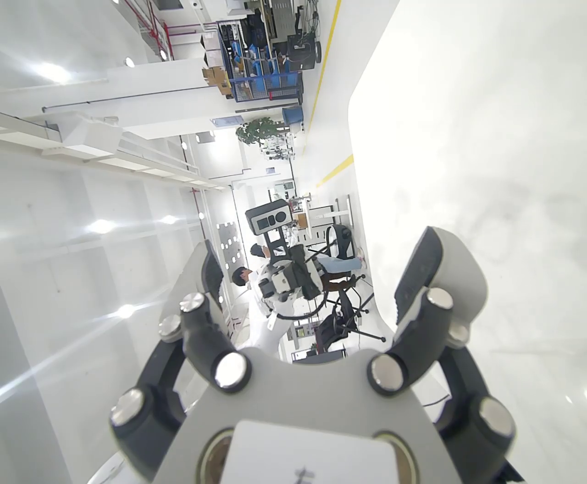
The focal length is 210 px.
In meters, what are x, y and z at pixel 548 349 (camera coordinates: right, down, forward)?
(0.198, 0.103, 0.169)

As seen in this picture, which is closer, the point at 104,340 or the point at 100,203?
the point at 104,340

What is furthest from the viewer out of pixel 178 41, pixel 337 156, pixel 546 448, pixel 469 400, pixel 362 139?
pixel 178 41

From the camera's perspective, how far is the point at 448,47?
226 millimetres

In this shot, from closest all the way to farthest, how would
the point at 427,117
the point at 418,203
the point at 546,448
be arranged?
the point at 546,448
the point at 427,117
the point at 418,203

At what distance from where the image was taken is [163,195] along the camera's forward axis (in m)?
5.601

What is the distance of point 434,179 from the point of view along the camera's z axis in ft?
0.895

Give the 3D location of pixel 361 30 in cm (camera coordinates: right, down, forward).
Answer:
(42.4, -166.3, 173.5)

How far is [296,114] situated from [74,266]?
502.9 cm

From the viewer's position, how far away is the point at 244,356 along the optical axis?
0.204 feet

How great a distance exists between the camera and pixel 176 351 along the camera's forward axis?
0.073 meters

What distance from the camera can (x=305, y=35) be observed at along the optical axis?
2.892 meters

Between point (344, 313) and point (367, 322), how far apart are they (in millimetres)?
696

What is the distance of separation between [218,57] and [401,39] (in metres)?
4.982

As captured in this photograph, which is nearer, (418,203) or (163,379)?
(163,379)

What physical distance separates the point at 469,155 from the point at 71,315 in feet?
16.898

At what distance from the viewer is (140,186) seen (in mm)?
5024

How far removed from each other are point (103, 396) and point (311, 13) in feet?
21.545

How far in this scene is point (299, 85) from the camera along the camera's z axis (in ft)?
13.844

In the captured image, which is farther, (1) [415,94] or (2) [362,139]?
(2) [362,139]

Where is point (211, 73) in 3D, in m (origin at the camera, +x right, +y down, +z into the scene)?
(-1.865, -2.863, 3.813)

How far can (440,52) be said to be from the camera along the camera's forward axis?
0.237m

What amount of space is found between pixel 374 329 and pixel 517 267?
309.2 centimetres
